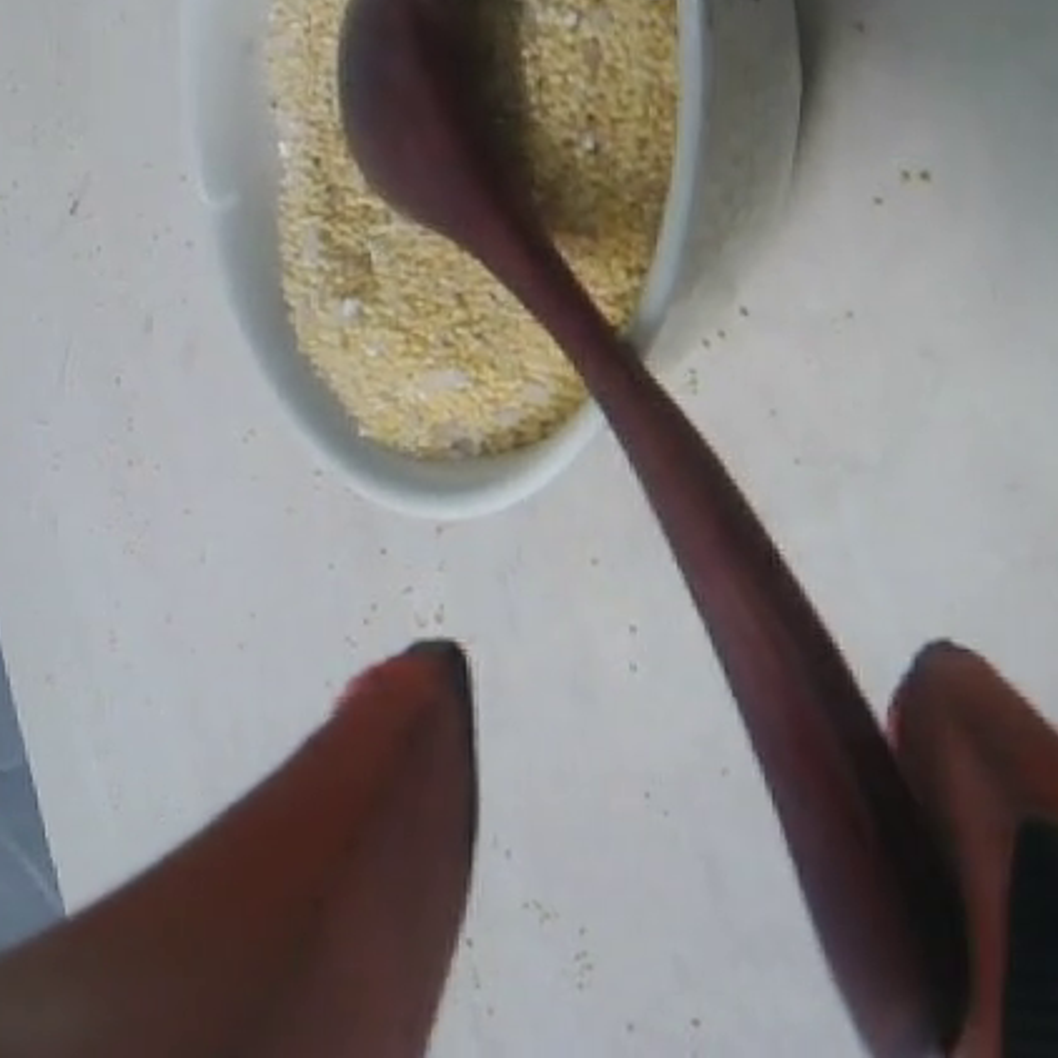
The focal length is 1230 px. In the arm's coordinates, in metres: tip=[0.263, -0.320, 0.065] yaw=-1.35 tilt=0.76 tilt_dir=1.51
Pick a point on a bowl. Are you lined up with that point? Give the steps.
Bowl: pixel (723, 106)
Spot straight below the gripper: (1052, 562)
Error right in the picture ~ -0.021 m
Error up in the picture ~ 0.061 m
Picture right, in the arm's axes = (cos(yaw), sin(yaw)) = (cos(-1.35), sin(-1.35)) = (0.219, -0.976)
Picture up, in the arm's axes = (-sin(yaw), cos(yaw)) = (0.976, 0.219)
Move = error right * picture right + error up * picture up = -0.021 * (0.219, -0.976) + 0.061 * (0.976, 0.219) = (0.055, 0.034) m
New position = tip + move = (0.263, -0.320) + (0.055, 0.034) = (0.318, -0.286) m
Length of the move = sqrt(0.055**2 + 0.034**2) = 0.065 m
Lined up (within 0.02 m)? 0.065 >= 0.02, so no
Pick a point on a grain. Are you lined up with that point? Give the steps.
Grain: pixel (387, 307)
Spot straight below the gripper: (1052, 562)
Error right in the picture ~ -0.092 m
Error up in the picture ~ 0.033 m
Picture right, in the arm's axes = (cos(yaw), sin(yaw)) = (cos(-1.35), sin(-1.35)) = (0.219, -0.976)
Picture up, in the arm's axes = (-sin(yaw), cos(yaw)) = (0.976, 0.219)
Move = error right * picture right + error up * picture up = -0.092 * (0.219, -0.976) + 0.033 * (0.976, 0.219) = (0.012, 0.097) m
New position = tip + move = (0.263, -0.320) + (0.012, 0.097) = (0.275, -0.223) m
Length of the move = sqrt(0.012**2 + 0.097**2) = 0.098 m
Lined up (within 0.02 m)? 0.098 >= 0.02, so no
